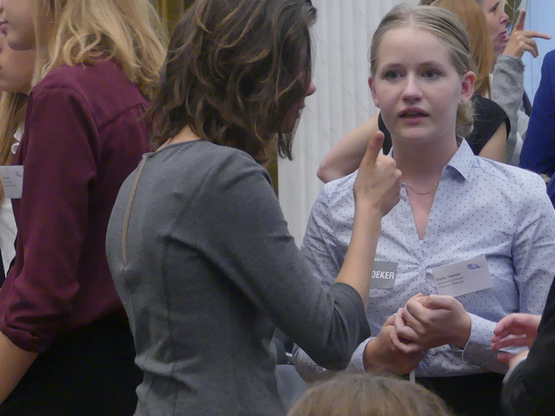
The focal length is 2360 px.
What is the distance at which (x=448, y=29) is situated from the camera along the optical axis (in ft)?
17.2

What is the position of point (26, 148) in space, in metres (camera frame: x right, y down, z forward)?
(-0.47, -0.11, 4.39)

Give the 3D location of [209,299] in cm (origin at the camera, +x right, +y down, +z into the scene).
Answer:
(-11, 15, 384)

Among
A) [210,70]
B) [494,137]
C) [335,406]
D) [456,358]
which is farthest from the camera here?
[494,137]

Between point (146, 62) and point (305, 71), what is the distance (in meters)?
0.62

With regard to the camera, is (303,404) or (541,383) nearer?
(303,404)

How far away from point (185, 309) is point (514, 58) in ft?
14.3

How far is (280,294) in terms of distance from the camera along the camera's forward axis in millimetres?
3801

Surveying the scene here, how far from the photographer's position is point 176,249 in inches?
150

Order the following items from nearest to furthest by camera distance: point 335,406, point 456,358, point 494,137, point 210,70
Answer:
point 335,406
point 210,70
point 456,358
point 494,137

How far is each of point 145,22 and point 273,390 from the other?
1061 millimetres

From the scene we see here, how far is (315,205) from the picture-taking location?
5302 mm

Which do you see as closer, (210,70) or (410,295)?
(210,70)

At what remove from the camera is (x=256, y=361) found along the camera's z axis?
3.94 metres

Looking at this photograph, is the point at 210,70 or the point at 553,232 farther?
the point at 553,232

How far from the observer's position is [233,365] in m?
3.86

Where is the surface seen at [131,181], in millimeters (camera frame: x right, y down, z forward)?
(-250, -45, 4038)

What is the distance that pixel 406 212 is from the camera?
5179 mm

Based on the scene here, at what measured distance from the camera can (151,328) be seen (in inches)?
153

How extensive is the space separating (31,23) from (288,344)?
3.78m

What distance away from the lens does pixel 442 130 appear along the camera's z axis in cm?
517

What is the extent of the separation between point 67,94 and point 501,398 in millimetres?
967

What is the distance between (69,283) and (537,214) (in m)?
1.25
